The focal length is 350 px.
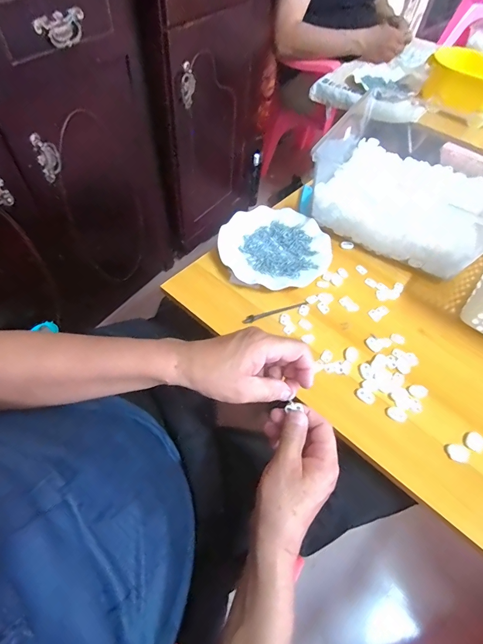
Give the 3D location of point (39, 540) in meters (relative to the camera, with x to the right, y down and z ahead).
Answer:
(-0.131, 0.141, 0.225)

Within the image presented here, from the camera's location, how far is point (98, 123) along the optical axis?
0.710 meters

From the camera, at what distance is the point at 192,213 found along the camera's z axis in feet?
3.630

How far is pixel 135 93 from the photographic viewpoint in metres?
0.737

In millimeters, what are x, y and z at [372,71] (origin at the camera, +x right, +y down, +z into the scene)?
(390, -744, 1031)

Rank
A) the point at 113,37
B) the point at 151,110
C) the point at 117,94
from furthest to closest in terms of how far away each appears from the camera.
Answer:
the point at 151,110, the point at 117,94, the point at 113,37

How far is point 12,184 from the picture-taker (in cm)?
63.7

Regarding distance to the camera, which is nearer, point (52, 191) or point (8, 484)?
point (8, 484)

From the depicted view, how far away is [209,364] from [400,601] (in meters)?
0.848

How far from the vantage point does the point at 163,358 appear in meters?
0.331

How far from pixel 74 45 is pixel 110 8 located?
91 mm

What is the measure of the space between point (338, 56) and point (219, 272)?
947mm

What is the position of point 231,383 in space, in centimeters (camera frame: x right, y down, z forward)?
(-0.9, 5.7, 32.2)

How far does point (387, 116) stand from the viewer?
912 mm

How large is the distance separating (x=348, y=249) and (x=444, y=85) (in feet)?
2.068

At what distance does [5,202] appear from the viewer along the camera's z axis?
0.623 m

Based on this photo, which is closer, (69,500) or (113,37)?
(69,500)

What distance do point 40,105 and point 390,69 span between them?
98.4 cm

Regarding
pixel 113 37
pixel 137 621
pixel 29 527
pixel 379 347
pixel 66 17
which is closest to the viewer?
pixel 29 527

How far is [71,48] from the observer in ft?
1.904

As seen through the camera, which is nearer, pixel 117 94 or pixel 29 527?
pixel 29 527

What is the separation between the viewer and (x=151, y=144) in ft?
2.783

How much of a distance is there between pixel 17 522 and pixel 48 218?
68.5 centimetres
